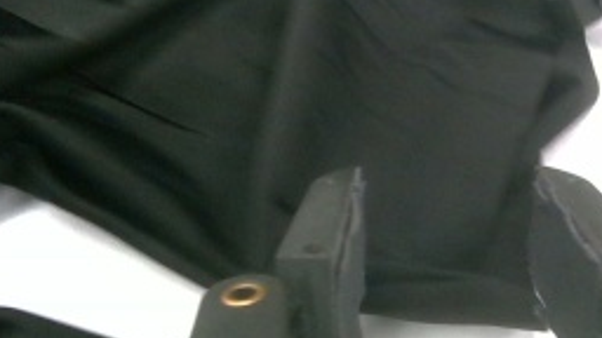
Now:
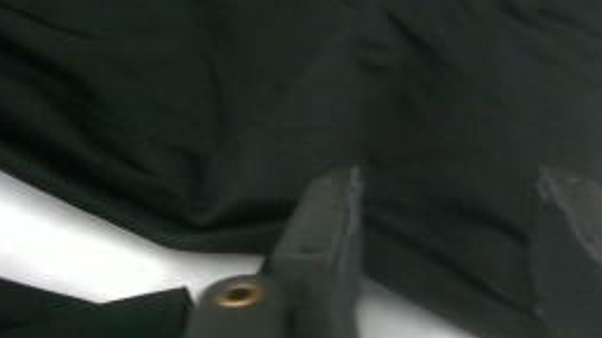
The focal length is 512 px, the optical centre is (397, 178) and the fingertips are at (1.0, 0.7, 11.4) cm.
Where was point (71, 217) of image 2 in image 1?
[158, 273]
